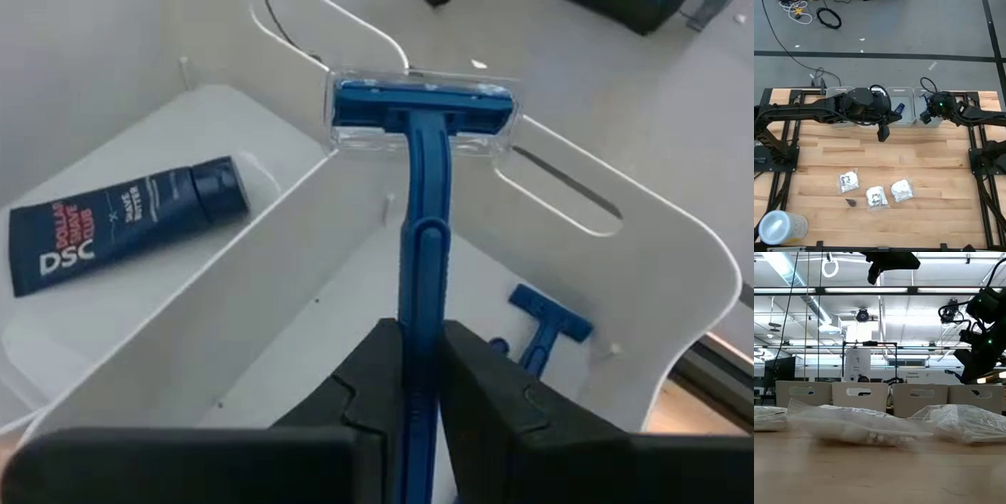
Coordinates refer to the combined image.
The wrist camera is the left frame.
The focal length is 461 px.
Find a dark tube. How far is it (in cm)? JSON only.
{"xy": [125, 222], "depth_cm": 20.0}
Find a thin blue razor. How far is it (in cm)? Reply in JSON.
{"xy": [416, 213], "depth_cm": 9.6}
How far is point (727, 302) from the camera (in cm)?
15.2
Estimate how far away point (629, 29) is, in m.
1.86
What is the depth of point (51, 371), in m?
0.18
